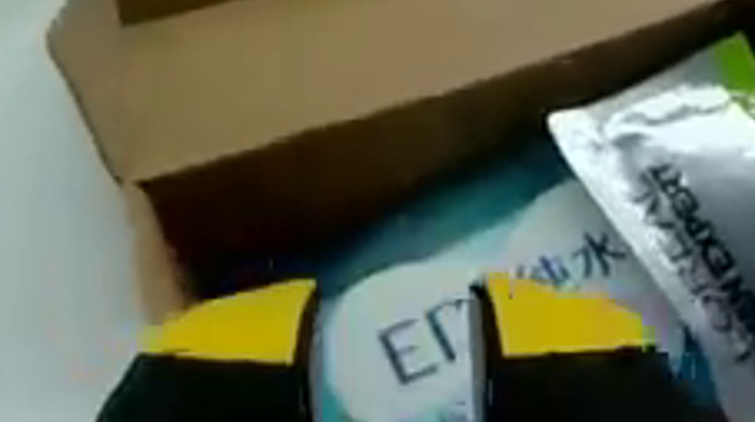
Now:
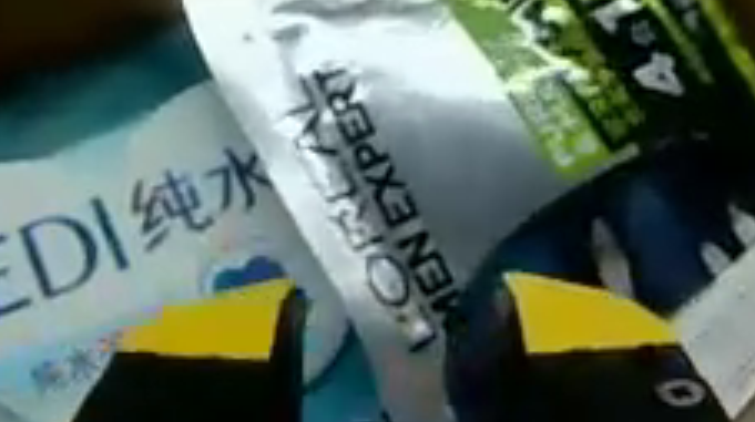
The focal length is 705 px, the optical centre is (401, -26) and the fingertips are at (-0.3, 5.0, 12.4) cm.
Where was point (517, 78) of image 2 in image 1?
out of view
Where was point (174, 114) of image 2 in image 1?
[542, 211]
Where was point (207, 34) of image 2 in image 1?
[570, 151]
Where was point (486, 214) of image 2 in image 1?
out of view
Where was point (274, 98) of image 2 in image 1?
[624, 190]
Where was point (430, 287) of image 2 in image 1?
[744, 315]
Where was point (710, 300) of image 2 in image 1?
out of view
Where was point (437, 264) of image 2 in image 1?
[749, 298]
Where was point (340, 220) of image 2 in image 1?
[681, 275]
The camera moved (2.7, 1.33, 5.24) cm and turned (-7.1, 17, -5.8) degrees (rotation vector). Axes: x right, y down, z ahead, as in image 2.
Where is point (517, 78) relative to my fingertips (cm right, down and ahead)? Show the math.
In image 1: out of view, so can't triangulate
Estimated depth ~ 17.1 cm
Right of the camera = (x - centre x) * depth / focal length = (517 - 401) * 17.1 / 705 = 2.8 cm
Down from the camera = (y - centre y) * depth / focal length = (78 - (-26)) * 17.1 / 705 = 2.5 cm
Offset = (right, down, depth) - fingertips = (2.8, 2.5, 17.1) - (-0.3, 5.0, 12.4) = (3.1, -2.5, 4.7) cm
Between the fingers? no
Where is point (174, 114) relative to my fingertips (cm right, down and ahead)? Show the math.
In image 1: (542, 211)
Lens distortion: too large to triangulate
Estimated depth ~ 15.4 cm
Right of the camera ~ -5.2 cm
Down from the camera ~ 3.2 cm
Offset = (right, down, depth) - fingertips = (-5.2, 3.2, 15.4) - (-0.3, 5.0, 12.4) = (-4.9, -1.8, 3.0) cm
Between the fingers? no
